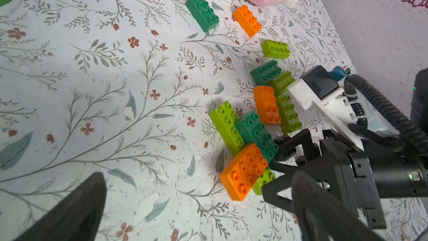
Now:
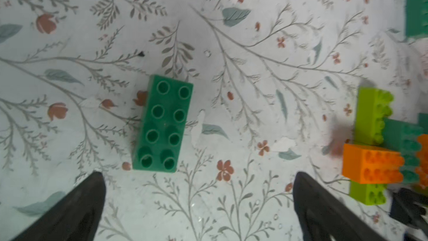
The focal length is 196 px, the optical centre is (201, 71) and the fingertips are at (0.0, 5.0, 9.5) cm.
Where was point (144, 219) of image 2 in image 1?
out of view
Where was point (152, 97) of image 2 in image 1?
out of view
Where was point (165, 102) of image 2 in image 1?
out of view
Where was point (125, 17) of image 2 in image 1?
out of view
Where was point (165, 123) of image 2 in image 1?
out of view
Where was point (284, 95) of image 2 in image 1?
[119, 168]
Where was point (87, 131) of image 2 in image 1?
out of view
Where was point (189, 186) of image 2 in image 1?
out of view
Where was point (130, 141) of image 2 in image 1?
out of view
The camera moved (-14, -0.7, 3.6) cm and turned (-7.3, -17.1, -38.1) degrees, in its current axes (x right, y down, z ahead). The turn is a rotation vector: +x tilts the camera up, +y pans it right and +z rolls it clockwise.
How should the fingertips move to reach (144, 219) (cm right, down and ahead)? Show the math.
Same point in image 1: out of view, so can't triangulate
Estimated depth ≈ 15.0 cm
Right of the camera ≈ -4.4 cm
Down from the camera ≈ 10.6 cm
From the fingertips = (right, down, depth) − fingertips = (-4.4, 10.6, 15.0) − (0.0, 5.0, 9.5) = (-4.4, 5.6, 5.5) cm
Would the fingertips close on that exact spot? no
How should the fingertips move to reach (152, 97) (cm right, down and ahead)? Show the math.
Same point in image 1: out of view, so can't triangulate
Estimated depth ≈ 13.5 cm
Right of the camera = (x − centre x) × depth ÷ focal length = (152 − 201) × 13.5 ÷ 196 = -3.4 cm
Down from the camera = (y − centre y) × depth ÷ focal length = (97 − 71) × 13.5 ÷ 196 = 1.8 cm
From the fingertips = (right, down, depth) − fingertips = (-3.4, 1.8, 13.5) − (0.0, 5.0, 9.5) = (-3.4, -3.2, 4.0) cm
Would the fingertips close on that exact spot? no
